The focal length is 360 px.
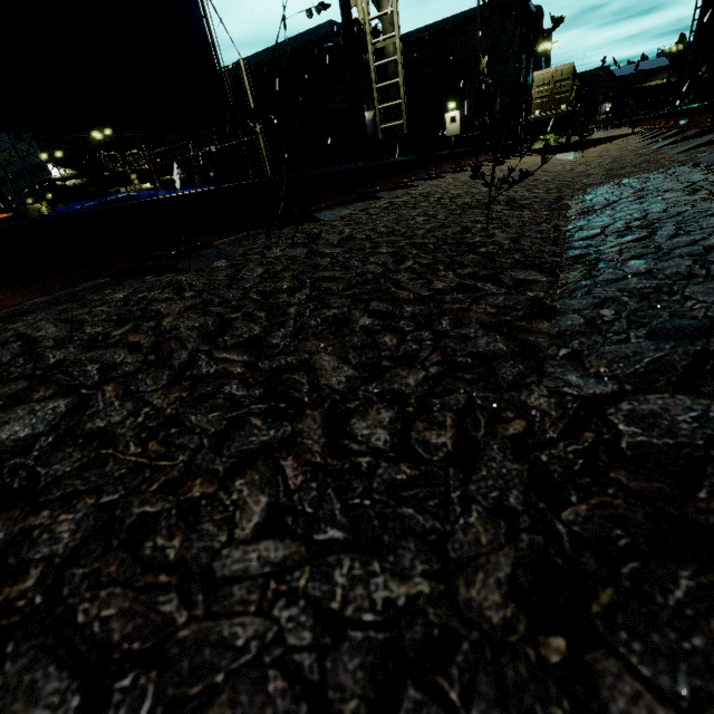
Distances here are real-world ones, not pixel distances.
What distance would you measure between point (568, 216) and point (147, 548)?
173cm

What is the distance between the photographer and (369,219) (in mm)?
1544

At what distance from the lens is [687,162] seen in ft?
5.74

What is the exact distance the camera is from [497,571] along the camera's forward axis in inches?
11.9

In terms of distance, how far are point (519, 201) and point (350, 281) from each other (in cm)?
137

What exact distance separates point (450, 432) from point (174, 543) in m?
0.32

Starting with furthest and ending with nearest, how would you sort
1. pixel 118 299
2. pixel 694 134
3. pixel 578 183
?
pixel 694 134 → pixel 578 183 → pixel 118 299

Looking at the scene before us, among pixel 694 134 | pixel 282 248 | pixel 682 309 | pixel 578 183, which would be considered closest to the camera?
pixel 682 309

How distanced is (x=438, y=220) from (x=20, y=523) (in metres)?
1.51

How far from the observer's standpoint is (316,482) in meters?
0.39

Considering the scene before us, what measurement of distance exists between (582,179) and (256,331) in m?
2.64

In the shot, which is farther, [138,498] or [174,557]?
[138,498]

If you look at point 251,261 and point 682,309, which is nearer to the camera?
point 682,309

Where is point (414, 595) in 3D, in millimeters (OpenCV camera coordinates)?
(47, 194, 290)

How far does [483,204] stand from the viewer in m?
1.76

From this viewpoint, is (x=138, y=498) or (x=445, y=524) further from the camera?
(x=138, y=498)

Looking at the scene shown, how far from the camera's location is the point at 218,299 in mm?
830

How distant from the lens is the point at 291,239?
1.29 m

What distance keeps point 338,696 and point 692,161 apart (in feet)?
8.27

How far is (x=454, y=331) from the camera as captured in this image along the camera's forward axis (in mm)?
665

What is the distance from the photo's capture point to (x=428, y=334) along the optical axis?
66 cm

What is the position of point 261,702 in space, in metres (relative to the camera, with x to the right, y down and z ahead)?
(-0.06, 0.23, 0.24)

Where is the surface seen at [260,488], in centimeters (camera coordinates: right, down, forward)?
(-10, 14, 38)
